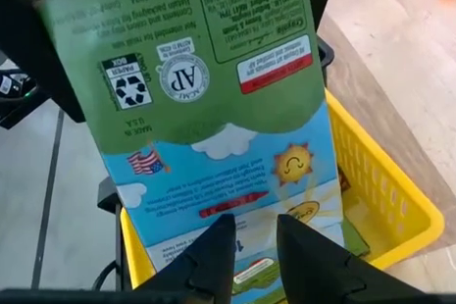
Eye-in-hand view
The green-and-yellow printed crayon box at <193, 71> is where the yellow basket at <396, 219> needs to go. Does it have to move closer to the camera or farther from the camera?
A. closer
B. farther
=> A
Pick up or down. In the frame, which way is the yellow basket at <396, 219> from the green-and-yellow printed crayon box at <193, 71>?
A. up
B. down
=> B
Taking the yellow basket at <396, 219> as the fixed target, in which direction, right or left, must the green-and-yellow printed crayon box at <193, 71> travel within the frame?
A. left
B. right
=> B
